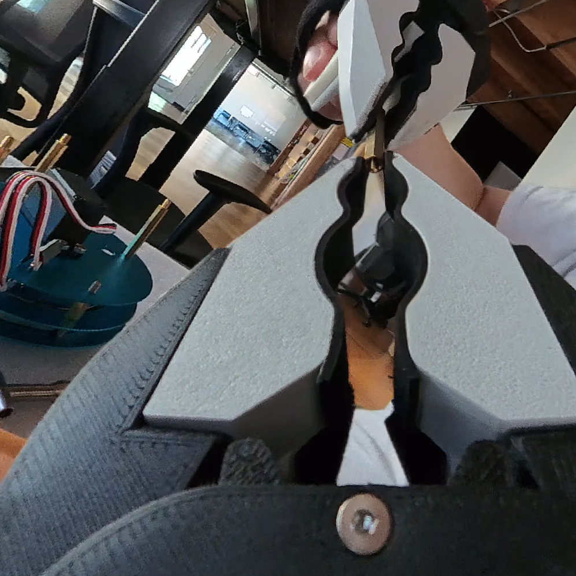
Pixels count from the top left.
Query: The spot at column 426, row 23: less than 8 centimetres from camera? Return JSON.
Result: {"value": false}
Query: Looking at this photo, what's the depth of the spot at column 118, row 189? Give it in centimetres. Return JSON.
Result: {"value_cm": 148.2}
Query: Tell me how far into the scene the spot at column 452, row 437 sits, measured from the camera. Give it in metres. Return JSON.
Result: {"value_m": 0.072}
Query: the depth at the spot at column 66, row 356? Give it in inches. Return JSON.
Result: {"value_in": 11.3}
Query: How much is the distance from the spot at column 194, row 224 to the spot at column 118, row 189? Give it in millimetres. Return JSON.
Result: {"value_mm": 400}
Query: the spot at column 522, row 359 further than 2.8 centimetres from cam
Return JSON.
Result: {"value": true}
